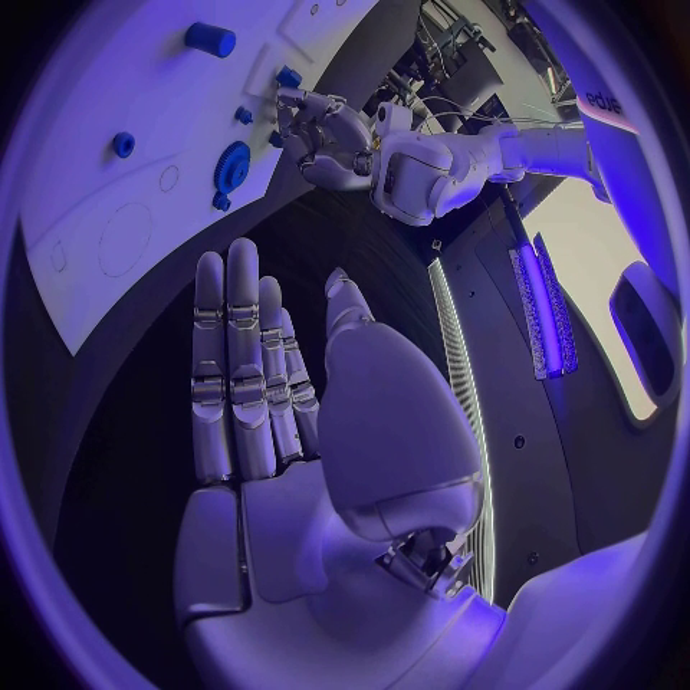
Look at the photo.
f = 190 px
> In this picture, how far from the camera is the surface at <375, 217>? Report lengths in millimetres.
The estimated depth of the surface at <375, 217> from the camera is 2169 mm.
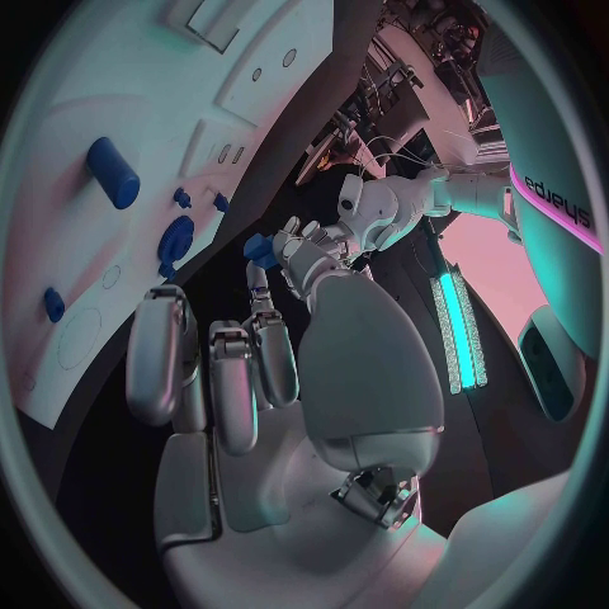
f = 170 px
> In this picture, how far from the camera is the surface at <244, 201>? Report lengths in millimetres.
The estimated depth of the surface at <244, 201> from the camera is 391 mm.
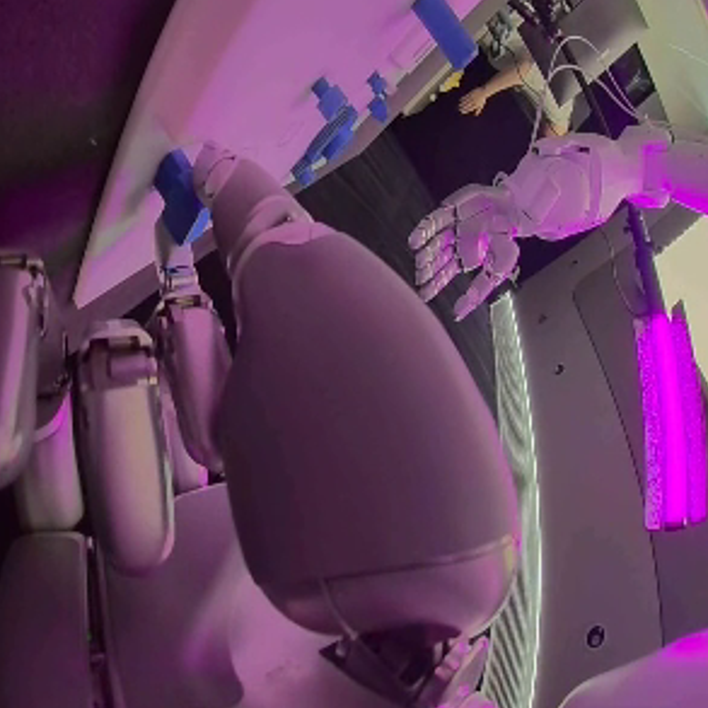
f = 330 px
> In this picture, how far from the camera is the surface at <100, 264>? Report lengths in millimetres.
The estimated depth of the surface at <100, 264> from the camera is 118 mm.
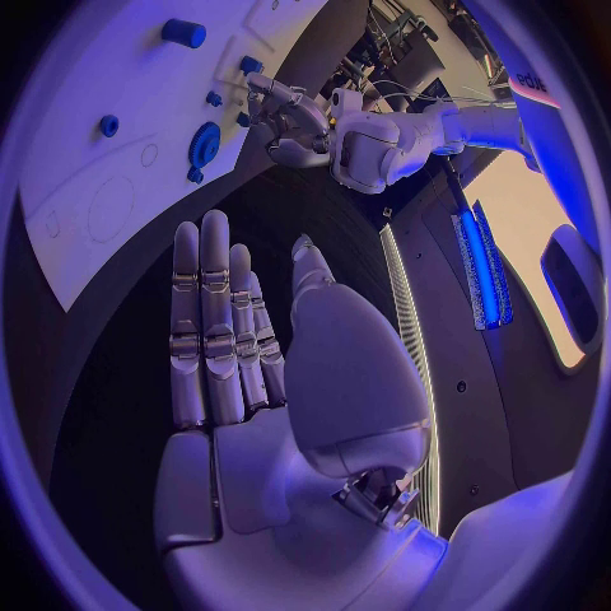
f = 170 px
> In this picture, how far from the camera is the surface at <344, 205>? Report lengths in millimetres.
The estimated depth of the surface at <344, 205> from the camera is 2117 mm.
